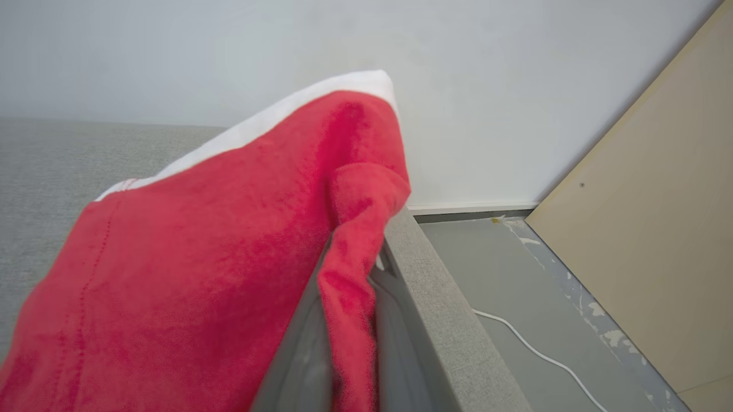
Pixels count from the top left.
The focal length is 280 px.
> In this image, is point (489, 156) over 0.3 metres away from the camera? Yes or no?
Yes
> Looking at this photo, what's the depth of point (493, 59) in metres?
0.466
> what is distance of point (192, 46) to the camera
Answer in metres.
0.342
> Checking: how far is point (489, 156) from point (85, 16) in metres?
0.681
> please estimate depth for point (85, 16)
Answer in metres.
0.288
> For my depth test, please say which of point (86, 154) and point (539, 213) is the farther object.
point (539, 213)
> Compute the depth of point (422, 131) in camera coordinates. Answer in metres.
0.534
> Next, the distance between point (192, 46) and point (493, 59). Answer in metres.
0.454
